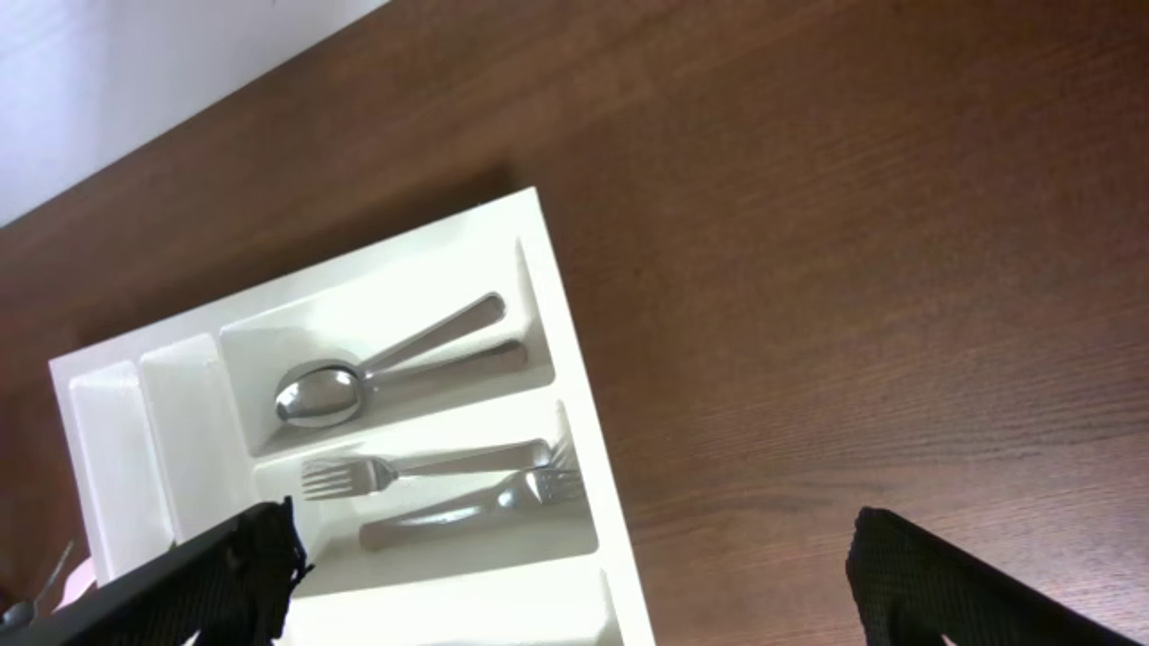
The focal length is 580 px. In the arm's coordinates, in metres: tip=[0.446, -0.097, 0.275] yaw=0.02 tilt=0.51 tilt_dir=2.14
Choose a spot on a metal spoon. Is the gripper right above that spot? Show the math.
Metal spoon: at (320, 393)
Where the gripper would land: (698, 378)
Offset right in the picture ≈ -0.268 m
Offset up in the picture ≈ -0.019 m
Picture right, in the arm's axes = (cos(yaw), sin(yaw)) = (cos(0.02), sin(0.02)) = (1.000, 0.020)
Picture up, in the arm's axes = (-sin(yaw), cos(yaw)) = (-0.020, 1.000)
Move = offset right · picture right + offset up · picture up = -0.268 · (1.000, 0.020) + (-0.019) · (-0.020, 1.000) = (-0.268, -0.024) m
New position = tip + move = (0.446, -0.097) + (-0.268, -0.024) = (0.178, -0.121) m
Length of the move = √((-0.268)² + (-0.024)²) = 0.269 m
Lined up (within 0.02 m)? 0.269 ≥ 0.02, so no
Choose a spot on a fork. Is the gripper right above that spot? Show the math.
Fork: at (336, 476)
Where the gripper would land: (698, 378)
Offset right in the picture ≈ -0.263 m
Offset up in the picture ≈ -0.082 m
Picture right, in the arm's axes = (cos(yaw), sin(yaw)) = (cos(0.02), sin(0.02)) = (1.000, 0.020)
Picture up, in the arm's axes = (-sin(yaw), cos(yaw)) = (-0.020, 1.000)
Move = offset right · picture right + offset up · picture up = -0.263 · (1.000, 0.020) + (-0.082) · (-0.020, 1.000) = (-0.261, -0.087) m
New position = tip + move = (0.446, -0.097) + (-0.261, -0.087) = (0.185, -0.184) m
Length of the move = √((-0.261)² + (-0.087)²) = 0.275 m
Lined up (within 0.02 m)? 0.275 ≥ 0.02, so no
